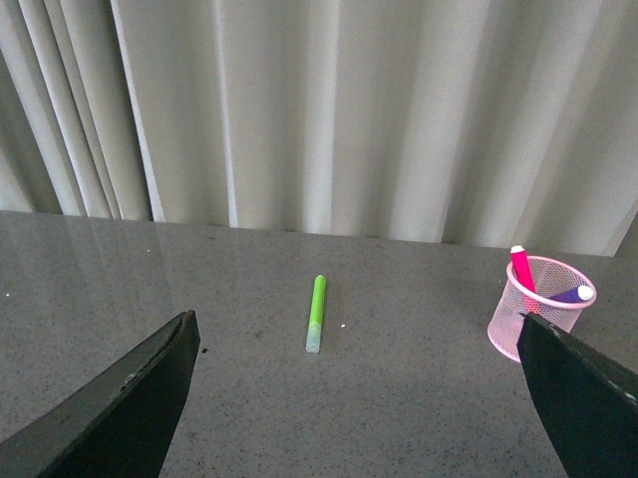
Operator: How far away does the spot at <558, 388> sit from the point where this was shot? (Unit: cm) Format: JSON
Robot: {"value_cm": 8.5}
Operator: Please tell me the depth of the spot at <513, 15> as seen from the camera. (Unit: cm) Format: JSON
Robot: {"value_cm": 51.8}
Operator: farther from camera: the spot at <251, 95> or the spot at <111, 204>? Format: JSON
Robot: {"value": "spot at <111, 204>"}
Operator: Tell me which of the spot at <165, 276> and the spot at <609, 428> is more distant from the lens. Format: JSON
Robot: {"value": "spot at <165, 276>"}
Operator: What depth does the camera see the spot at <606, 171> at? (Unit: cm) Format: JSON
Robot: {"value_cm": 61.1}
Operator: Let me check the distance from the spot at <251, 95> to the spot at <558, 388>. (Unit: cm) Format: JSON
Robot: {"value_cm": 57.5}
